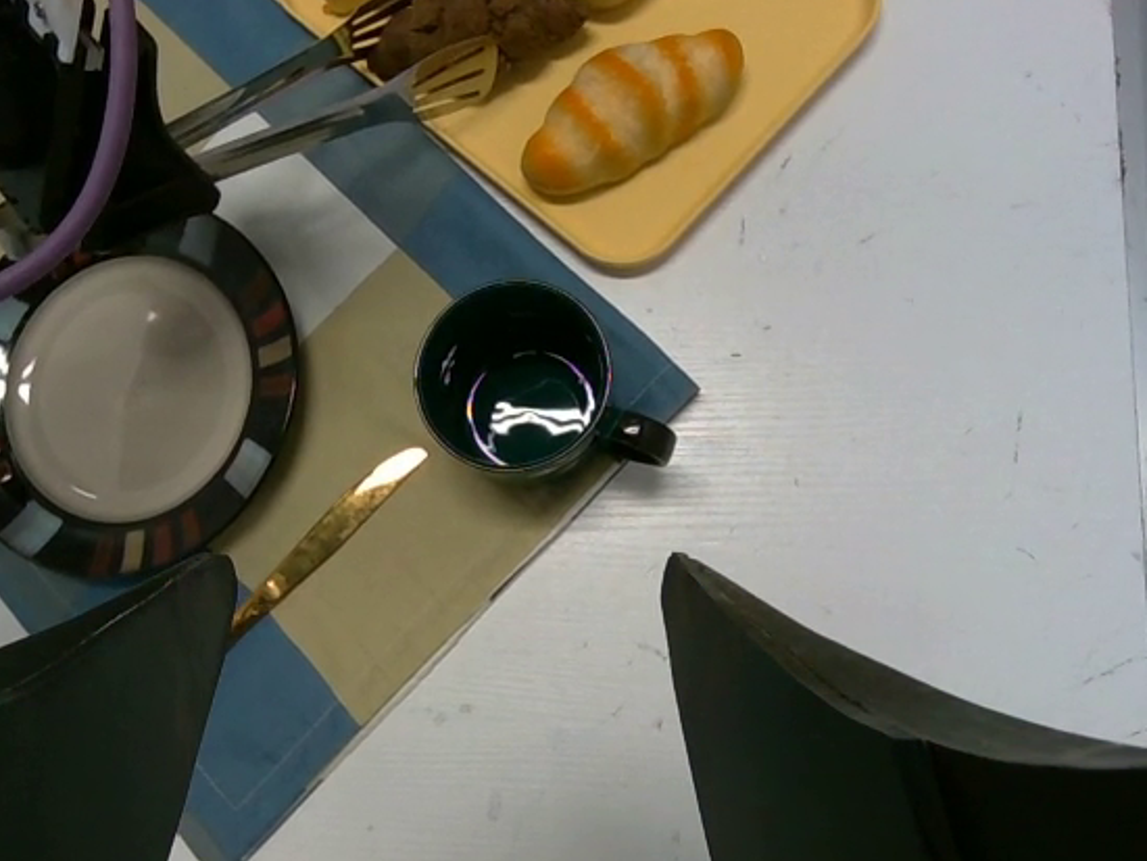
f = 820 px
the bread at x=639, y=96 - width: 6 cm
the bread at x=639, y=96 distance to camera: 42 cm
the yellow tray at x=801, y=23 / the gold knife at x=343, y=520 distance: 37 cm
the yellow tray at x=801, y=23 distance from lens: 45 cm
